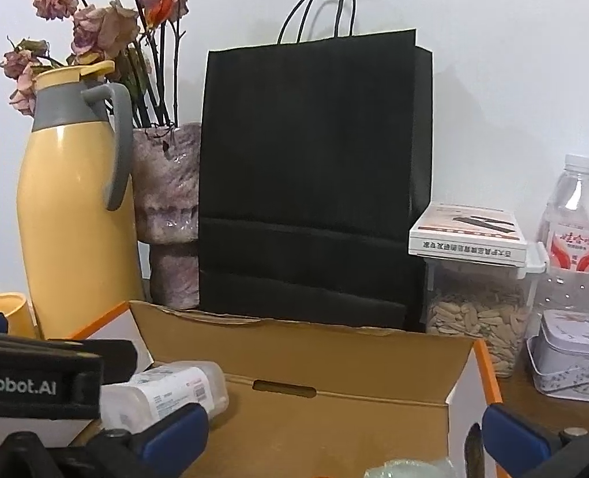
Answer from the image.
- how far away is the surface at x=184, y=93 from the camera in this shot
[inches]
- 23.9 in
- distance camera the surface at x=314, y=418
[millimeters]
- 331 mm
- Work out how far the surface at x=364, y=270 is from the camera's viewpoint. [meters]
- 0.424 m
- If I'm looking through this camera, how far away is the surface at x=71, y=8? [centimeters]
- 49.2 cm
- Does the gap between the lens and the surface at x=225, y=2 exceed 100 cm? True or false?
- false
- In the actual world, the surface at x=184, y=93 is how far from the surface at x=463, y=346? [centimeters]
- 51.8 cm
